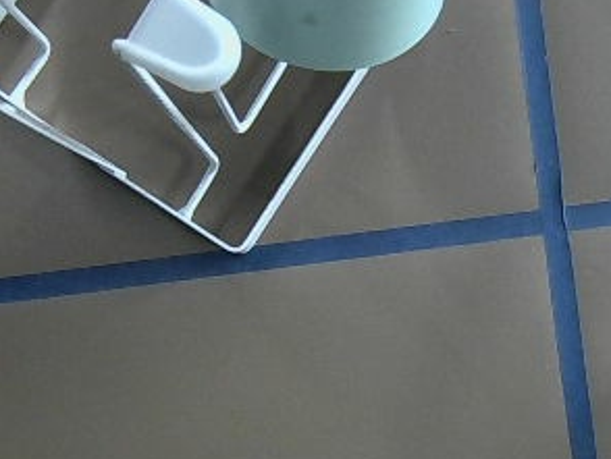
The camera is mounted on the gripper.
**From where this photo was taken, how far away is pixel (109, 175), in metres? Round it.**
0.39 m

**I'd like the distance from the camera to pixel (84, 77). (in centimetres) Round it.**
39 cm

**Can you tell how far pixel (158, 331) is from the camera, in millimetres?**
379 mm

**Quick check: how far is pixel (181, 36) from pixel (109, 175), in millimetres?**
166 mm

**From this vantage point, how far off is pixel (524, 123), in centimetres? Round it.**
38 cm

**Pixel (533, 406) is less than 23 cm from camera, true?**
No

